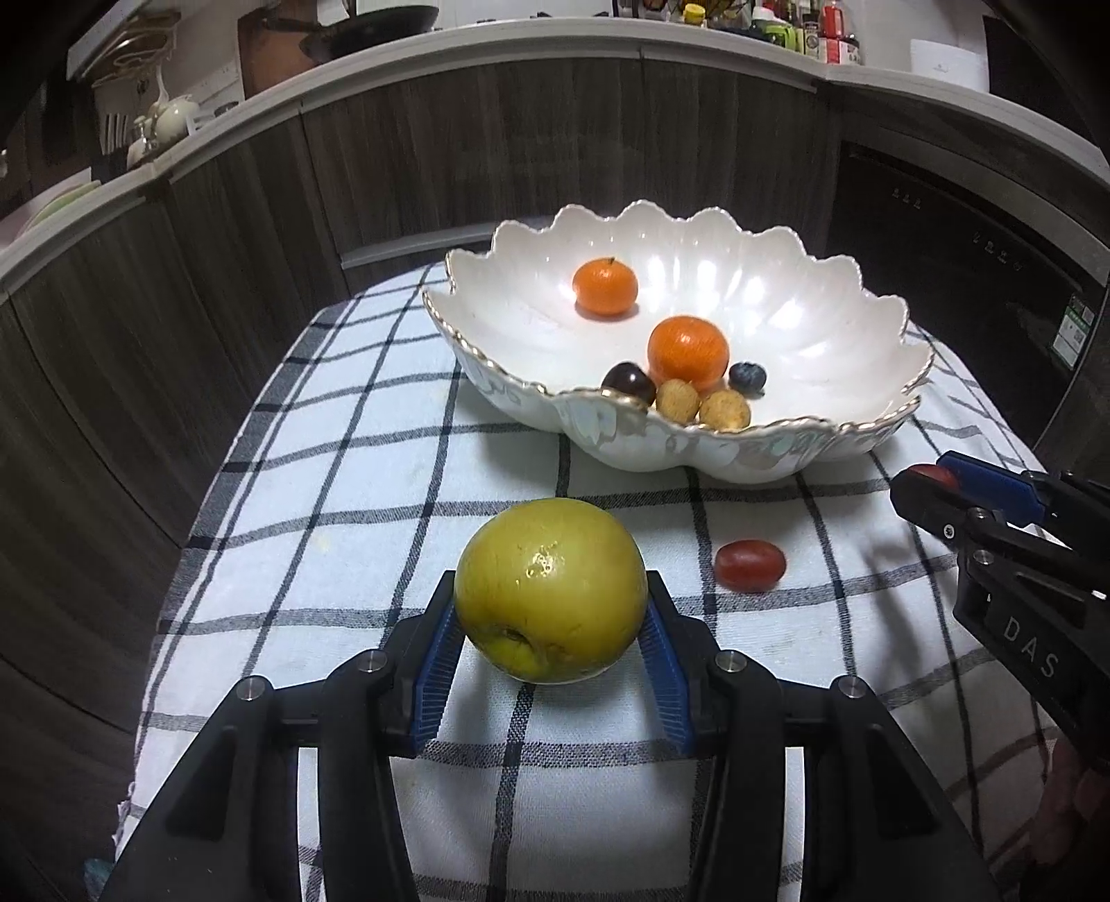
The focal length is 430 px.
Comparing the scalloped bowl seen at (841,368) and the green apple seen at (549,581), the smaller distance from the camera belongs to the green apple.
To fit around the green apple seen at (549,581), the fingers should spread 44 mm.
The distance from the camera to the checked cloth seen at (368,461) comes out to 212 mm.
